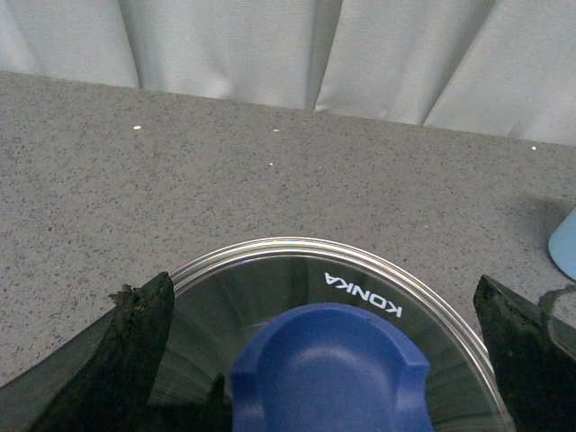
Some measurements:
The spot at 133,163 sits 31.9 cm from the camera.
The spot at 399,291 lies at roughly 15.9 cm from the camera.
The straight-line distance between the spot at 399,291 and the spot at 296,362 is 7.8 cm.
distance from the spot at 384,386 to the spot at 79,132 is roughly 35.2 cm
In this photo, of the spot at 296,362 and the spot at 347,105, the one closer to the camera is the spot at 296,362.
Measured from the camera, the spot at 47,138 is 32.8 cm away.
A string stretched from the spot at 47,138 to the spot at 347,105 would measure 29.6 cm.
